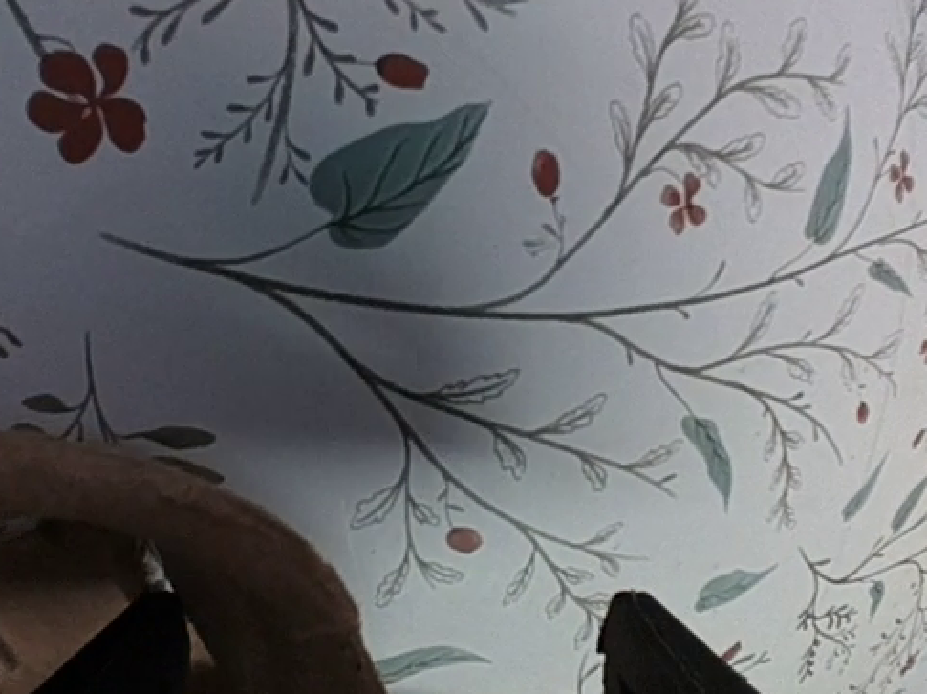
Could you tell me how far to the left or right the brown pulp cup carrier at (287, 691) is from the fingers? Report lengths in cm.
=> Just about 2.1 cm left.
